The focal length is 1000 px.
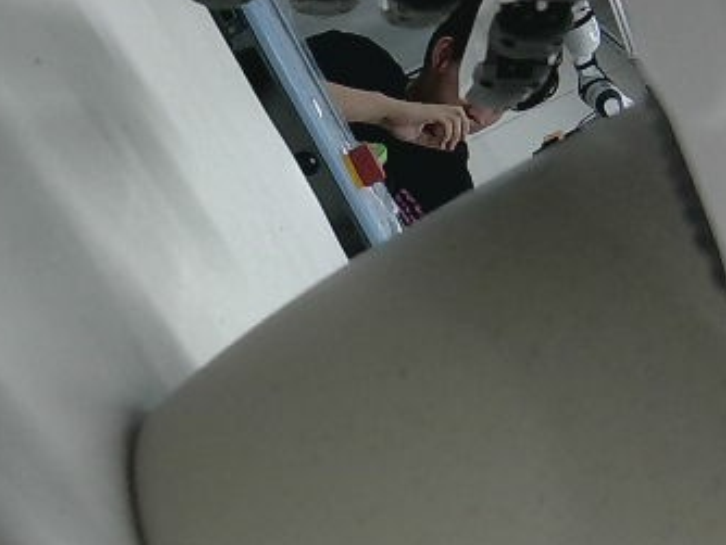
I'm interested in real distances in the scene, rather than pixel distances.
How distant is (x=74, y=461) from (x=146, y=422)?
21mm

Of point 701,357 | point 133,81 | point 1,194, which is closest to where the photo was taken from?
point 701,357

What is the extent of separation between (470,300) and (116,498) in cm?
6.7

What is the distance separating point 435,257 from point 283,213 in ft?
1.009

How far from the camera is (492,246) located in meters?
0.134

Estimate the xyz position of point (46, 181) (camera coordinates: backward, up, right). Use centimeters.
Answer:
(-18.9, 1.7, -6.0)

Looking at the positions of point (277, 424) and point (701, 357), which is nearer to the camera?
point (701, 357)

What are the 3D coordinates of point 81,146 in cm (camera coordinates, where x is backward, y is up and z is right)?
(-21.8, 2.8, -6.2)

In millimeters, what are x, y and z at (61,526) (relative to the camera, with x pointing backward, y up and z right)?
(-138, -35, -41)

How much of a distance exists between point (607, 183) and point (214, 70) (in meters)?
0.329

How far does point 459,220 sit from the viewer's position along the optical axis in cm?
14.1

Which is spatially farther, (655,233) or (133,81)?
(133,81)

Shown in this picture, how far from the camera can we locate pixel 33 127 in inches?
7.67

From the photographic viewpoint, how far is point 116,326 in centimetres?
19.0

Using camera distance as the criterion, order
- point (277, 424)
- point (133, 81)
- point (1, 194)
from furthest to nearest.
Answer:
1. point (133, 81)
2. point (1, 194)
3. point (277, 424)

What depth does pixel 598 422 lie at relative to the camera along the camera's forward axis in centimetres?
12.5

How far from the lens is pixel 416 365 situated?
13.4 centimetres

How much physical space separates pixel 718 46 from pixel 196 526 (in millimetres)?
105

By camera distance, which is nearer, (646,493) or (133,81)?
(646,493)

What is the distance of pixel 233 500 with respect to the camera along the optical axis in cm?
14.7

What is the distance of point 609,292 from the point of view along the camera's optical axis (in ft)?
0.409

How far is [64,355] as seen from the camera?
16.3 cm

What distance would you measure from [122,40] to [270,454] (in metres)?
0.189
